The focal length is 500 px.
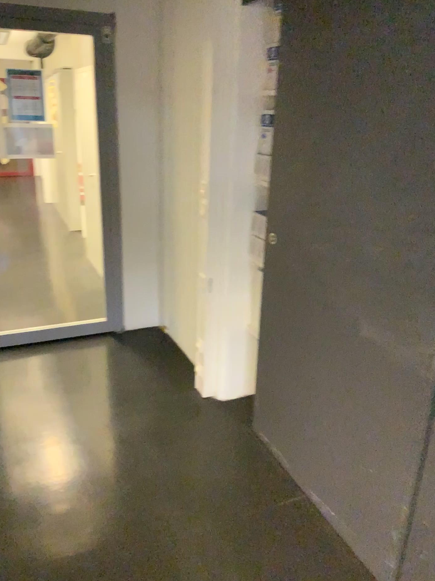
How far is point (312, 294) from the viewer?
1.96m

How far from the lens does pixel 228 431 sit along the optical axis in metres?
2.59

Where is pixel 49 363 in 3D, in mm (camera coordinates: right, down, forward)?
(-1085, 474, 3206)

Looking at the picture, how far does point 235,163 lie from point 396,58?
108 cm

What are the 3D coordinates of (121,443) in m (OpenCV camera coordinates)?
(-0.47, 0.76, 2.46)

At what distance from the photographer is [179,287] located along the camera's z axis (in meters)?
3.29

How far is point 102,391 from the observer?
9.53 feet

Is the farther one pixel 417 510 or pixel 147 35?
pixel 147 35

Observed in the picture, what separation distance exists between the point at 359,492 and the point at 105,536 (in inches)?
38.7

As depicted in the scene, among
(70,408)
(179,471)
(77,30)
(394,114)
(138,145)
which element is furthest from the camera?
(138,145)

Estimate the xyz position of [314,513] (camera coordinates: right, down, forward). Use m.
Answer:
(0.40, 0.92, 2.07)

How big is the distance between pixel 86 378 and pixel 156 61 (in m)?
2.06

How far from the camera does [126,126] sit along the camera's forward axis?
10.6ft

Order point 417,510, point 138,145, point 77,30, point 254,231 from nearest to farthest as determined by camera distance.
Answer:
point 417,510
point 254,231
point 77,30
point 138,145

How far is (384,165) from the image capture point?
152 cm

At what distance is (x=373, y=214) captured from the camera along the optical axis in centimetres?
159

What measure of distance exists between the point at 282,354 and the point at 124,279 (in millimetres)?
1710

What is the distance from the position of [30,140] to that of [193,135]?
41.5 inches

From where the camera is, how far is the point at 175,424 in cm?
264

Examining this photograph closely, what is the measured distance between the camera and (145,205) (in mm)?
3454

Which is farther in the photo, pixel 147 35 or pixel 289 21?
pixel 147 35

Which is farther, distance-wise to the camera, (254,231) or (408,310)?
(254,231)

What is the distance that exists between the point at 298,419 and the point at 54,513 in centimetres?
108
